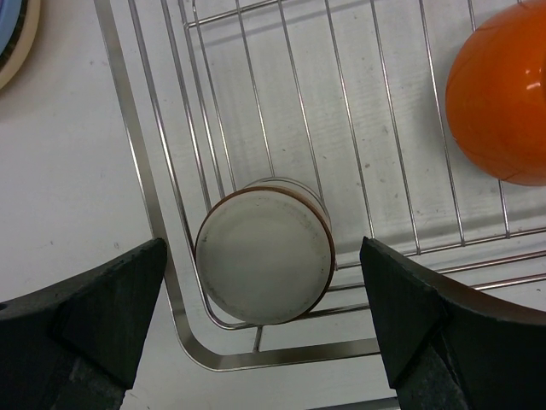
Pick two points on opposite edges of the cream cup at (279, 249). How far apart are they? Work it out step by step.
Physical size ≈ 6.5 cm
Endpoints: (195, 263), (333, 241)
Size in the image = sqrt((333 - 195)^2 + (263 - 241)^2) = 140 px
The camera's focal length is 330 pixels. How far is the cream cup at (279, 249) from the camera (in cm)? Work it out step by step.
Depth = focal length * physical size / size in the image = 330 * 6.5 / 140 = 15.3 cm
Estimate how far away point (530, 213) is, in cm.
24.1
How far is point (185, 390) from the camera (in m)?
0.28
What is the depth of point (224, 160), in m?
0.26
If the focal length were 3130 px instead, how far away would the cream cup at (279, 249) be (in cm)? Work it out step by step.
Depth = focal length * physical size / size in the image = 3130 * 6.5 / 140 = 145.3 cm
